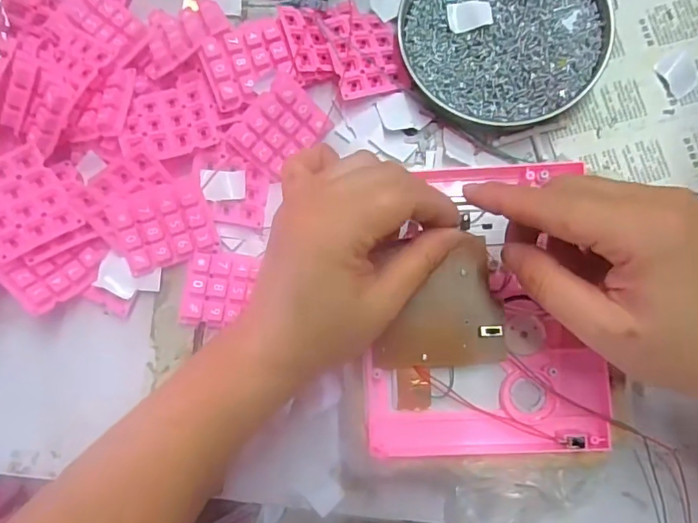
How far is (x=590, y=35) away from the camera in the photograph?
1.081 ft

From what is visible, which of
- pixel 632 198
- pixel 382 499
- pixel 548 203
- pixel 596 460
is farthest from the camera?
pixel 382 499

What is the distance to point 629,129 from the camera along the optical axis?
33.5cm

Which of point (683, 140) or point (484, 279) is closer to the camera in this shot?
point (484, 279)

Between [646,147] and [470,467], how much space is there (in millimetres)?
238

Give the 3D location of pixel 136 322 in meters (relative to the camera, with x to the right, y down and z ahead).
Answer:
(-0.141, 0.041, 0.338)

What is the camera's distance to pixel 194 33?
1.110 feet

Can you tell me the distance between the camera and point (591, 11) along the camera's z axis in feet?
1.09

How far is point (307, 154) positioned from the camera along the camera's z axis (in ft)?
0.90

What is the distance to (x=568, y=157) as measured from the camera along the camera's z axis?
0.34 metres

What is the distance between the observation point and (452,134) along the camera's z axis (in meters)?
0.34

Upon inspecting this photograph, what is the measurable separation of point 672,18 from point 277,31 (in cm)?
27.1

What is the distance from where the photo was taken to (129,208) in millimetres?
314

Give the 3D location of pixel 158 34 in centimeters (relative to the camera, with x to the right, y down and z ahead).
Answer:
(-13.0, -15.5, 34.8)

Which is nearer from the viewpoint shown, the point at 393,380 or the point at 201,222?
the point at 393,380

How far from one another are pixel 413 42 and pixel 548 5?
0.09 meters

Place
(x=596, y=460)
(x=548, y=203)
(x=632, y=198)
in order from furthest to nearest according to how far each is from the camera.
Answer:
(x=596, y=460) → (x=548, y=203) → (x=632, y=198)

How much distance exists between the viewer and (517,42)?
13.40 inches

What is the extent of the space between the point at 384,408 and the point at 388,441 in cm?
2.0

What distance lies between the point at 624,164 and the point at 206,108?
280mm

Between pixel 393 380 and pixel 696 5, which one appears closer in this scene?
pixel 393 380

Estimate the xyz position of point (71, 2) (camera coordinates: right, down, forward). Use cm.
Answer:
(-18.7, -17.5, 34.6)
